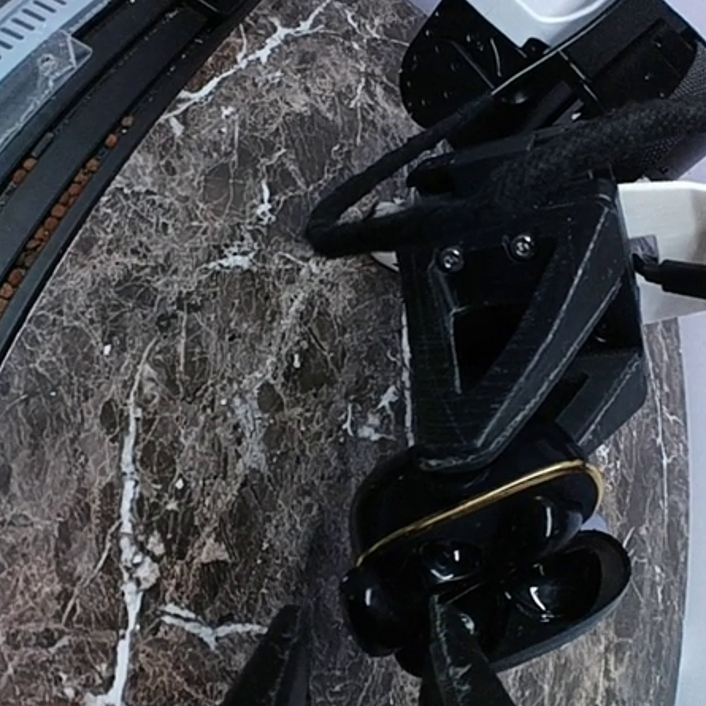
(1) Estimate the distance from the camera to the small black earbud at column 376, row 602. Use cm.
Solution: about 9.7 cm
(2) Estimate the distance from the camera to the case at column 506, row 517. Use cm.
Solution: about 9.9 cm
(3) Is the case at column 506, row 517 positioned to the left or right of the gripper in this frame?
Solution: right
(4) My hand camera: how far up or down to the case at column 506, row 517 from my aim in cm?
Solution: 1.6 cm up
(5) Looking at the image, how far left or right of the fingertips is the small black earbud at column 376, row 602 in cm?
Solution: 0.2 cm right
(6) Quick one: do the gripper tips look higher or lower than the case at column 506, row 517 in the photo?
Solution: lower
